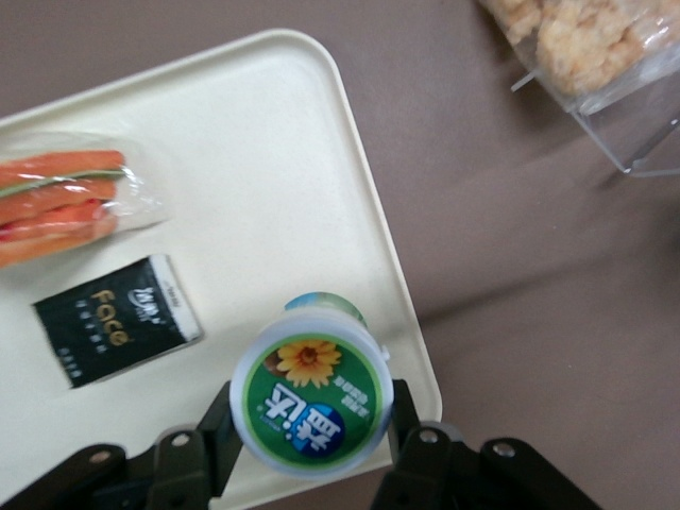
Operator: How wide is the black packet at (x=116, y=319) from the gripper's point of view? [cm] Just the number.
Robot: 5.2
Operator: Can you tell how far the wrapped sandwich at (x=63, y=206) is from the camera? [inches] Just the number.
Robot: 8.4
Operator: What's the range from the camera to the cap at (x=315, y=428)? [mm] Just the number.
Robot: 134
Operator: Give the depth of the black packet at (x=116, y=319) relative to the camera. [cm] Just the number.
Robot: 22.6
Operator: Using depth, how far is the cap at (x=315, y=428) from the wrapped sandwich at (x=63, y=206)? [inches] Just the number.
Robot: 7.1
